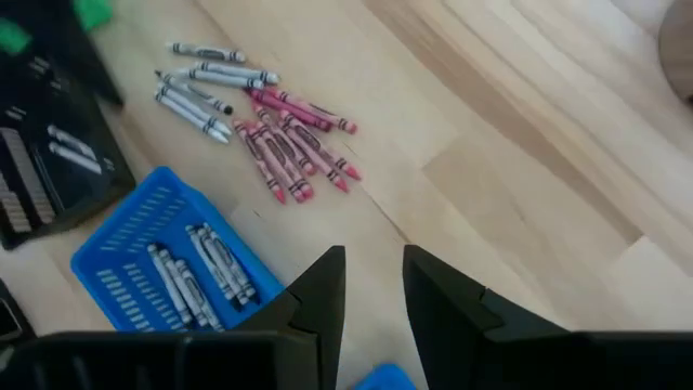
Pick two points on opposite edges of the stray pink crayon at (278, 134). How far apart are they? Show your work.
Real size ~ 8.8 cm
Edge pixels: (251, 104), (313, 174)
Apparent size = sqrt((313 - 251)**2 + (174 - 104)**2) = 94 px
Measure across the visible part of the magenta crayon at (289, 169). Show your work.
Real size ~ 8.4 cm
Edge pixels: (256, 123), (310, 198)
Apparent size = sqrt((310 - 256)**2 + (198 - 123)**2) = 92 px
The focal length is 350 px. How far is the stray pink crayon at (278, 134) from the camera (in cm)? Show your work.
Depth = focal length * real size / apparent size = 350 * 8.8 / 94 = 32.8 cm
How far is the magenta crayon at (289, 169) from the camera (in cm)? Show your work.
Depth = focal length * real size / apparent size = 350 * 8.4 / 92 = 32.0 cm
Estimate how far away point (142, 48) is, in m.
0.350
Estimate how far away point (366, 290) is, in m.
0.295
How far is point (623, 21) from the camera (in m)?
0.283
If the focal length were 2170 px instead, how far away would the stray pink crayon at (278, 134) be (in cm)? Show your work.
Depth = focal length * real size / apparent size = 2170 * 8.8 / 94 = 203.1 cm
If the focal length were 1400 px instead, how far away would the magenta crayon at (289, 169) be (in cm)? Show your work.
Depth = focal length * real size / apparent size = 1400 * 8.4 / 92 = 127.8 cm
